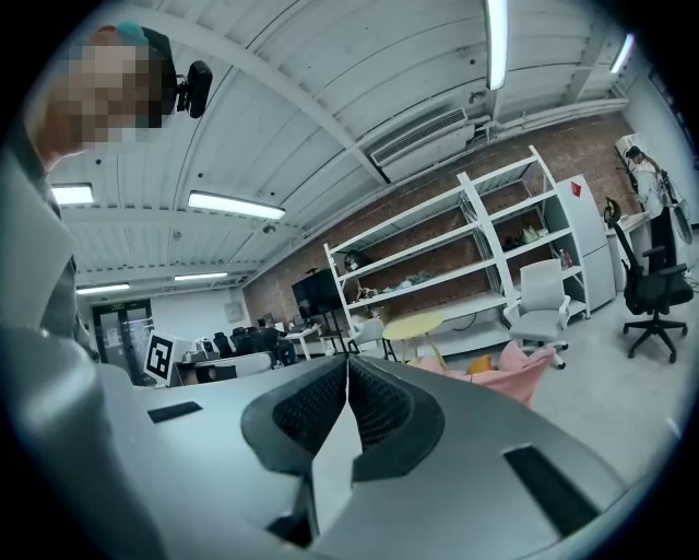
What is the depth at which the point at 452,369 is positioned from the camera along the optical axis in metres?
1.545

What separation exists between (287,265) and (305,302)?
1359mm

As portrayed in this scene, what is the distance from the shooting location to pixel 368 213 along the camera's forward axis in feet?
8.947

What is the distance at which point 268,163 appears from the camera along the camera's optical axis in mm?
1585

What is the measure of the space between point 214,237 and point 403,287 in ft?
10.864

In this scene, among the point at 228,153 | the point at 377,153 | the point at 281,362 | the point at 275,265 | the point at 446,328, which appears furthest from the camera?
the point at 275,265

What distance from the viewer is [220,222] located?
2036 millimetres

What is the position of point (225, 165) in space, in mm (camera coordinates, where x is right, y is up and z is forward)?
(-1365, 1225, 1345)

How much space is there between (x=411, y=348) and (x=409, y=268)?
3.887 ft

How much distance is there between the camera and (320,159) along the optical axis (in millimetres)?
1807

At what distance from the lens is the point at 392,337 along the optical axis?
1.328 meters

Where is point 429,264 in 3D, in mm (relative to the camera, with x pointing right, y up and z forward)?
(1170, 200, 2296)

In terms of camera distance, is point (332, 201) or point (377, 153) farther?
point (332, 201)

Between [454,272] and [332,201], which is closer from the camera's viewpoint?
[454,272]

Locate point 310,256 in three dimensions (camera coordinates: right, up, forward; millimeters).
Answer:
(-855, 458, 3491)

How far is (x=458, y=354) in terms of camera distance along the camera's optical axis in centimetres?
176.4

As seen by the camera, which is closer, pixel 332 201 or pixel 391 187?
pixel 391 187

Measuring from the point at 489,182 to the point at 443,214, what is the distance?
0.772m

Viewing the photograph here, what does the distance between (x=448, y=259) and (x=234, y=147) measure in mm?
2935

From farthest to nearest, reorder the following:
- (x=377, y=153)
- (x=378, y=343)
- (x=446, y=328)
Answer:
(x=378, y=343) > (x=446, y=328) > (x=377, y=153)

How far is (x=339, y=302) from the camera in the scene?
2678 millimetres

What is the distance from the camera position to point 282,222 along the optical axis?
2987 mm

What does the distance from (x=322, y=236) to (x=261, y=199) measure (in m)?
1.404
